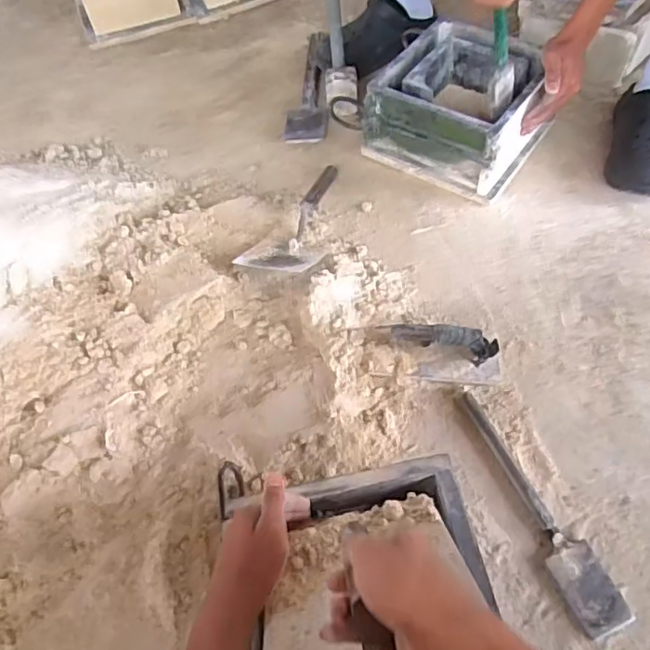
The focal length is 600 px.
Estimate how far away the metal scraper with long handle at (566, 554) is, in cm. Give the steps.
Edges: (468, 391), (610, 635)
Physical size ≈ 33.7 cm
Size in pixels = √((610 − 468)² + (635 − 391)²) = 282 px
Distance = focal length × physical size ÷ size in pixels = 600 × 33.7 ÷ 282 = 71.7 cm
